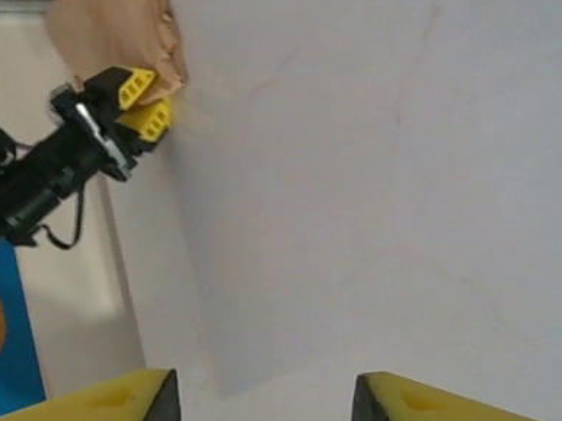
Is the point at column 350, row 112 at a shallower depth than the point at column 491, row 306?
no
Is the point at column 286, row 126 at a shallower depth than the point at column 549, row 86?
no
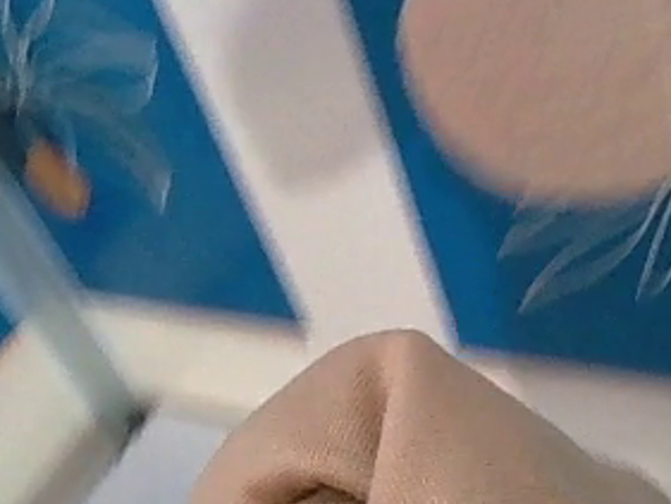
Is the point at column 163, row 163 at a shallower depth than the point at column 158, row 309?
yes
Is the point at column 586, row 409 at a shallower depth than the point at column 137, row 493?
yes
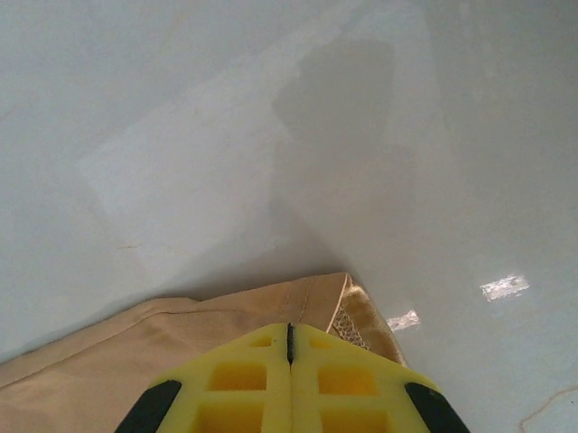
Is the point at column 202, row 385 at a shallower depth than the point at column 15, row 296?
yes
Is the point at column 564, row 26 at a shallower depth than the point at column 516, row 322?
yes
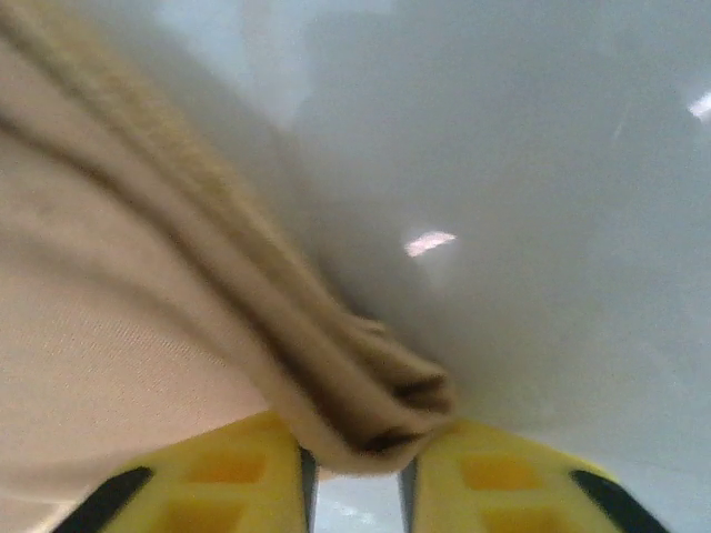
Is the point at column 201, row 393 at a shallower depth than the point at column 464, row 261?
no
